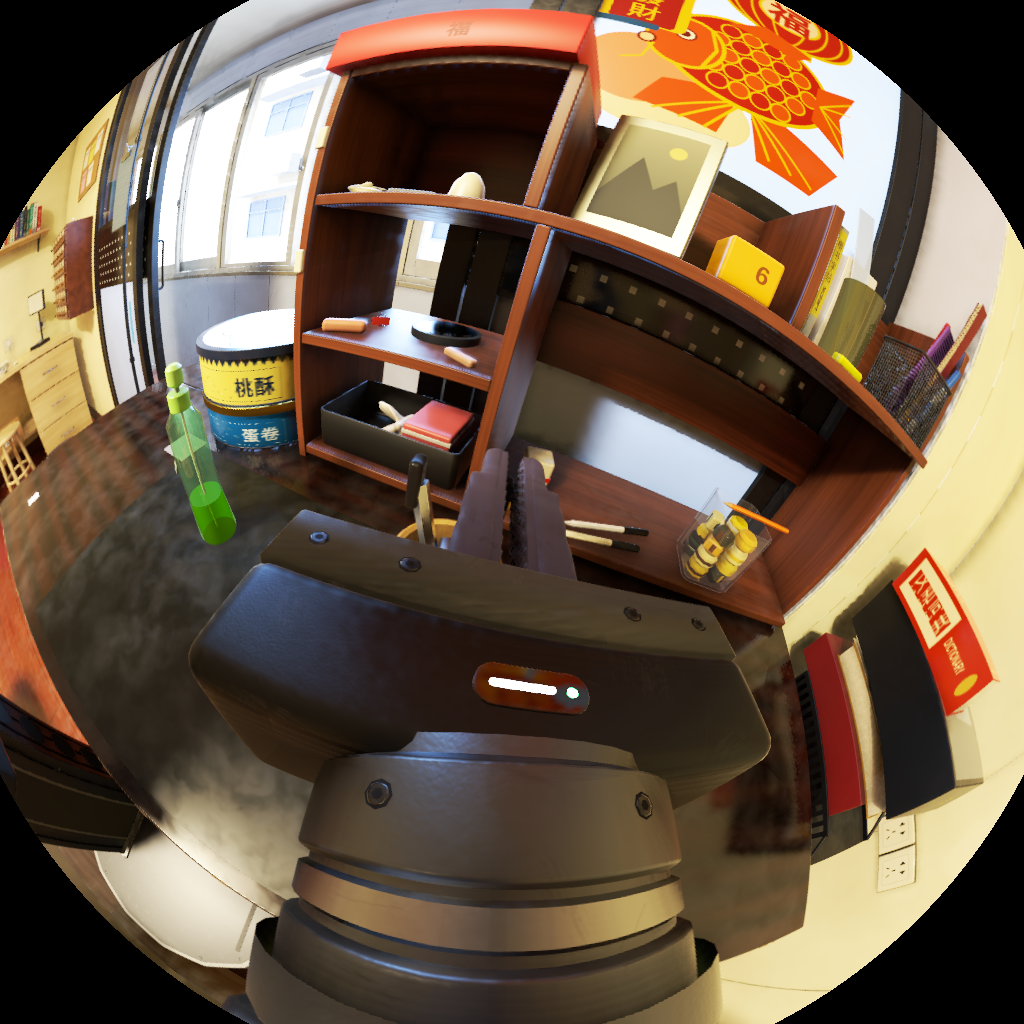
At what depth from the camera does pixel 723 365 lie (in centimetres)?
45.5

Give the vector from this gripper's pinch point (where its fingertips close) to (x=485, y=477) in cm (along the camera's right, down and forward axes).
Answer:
(-1.0, 0.6, -4.4)

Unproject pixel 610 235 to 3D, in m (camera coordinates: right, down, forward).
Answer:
(0.083, -0.234, 0.220)

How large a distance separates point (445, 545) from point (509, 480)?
6.0cm

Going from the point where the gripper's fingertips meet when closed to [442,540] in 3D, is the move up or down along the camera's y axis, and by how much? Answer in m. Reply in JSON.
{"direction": "down", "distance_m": 0.038}

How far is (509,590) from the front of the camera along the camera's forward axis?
2.76 inches

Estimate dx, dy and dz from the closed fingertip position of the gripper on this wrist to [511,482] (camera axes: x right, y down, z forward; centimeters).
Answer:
(0.1, 0.5, -0.1)

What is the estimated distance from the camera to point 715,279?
217mm

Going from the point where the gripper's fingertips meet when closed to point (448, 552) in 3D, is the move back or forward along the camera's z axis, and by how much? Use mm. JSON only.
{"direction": "back", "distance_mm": 110}

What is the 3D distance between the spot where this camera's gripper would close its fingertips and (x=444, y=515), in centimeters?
28.0

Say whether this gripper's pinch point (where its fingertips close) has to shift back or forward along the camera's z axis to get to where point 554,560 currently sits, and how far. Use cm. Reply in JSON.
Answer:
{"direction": "back", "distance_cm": 8.2}

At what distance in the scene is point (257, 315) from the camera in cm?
45.6

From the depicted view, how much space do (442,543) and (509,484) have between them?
0.062m

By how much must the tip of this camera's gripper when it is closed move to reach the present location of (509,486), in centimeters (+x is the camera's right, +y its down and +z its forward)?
(0.0, 0.7, -0.5)

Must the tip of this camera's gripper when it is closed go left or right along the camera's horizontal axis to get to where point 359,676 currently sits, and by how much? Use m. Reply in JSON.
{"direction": "left", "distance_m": 0.021}

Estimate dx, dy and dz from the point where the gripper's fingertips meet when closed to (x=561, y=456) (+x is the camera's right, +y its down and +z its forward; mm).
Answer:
(88, -77, 417)

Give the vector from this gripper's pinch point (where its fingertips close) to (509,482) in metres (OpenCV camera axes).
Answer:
(0.000, 0.005, -0.002)

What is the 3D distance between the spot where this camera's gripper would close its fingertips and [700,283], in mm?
245

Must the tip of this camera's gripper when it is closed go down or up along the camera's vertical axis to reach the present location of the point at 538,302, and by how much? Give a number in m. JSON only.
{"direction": "up", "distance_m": 0.203}
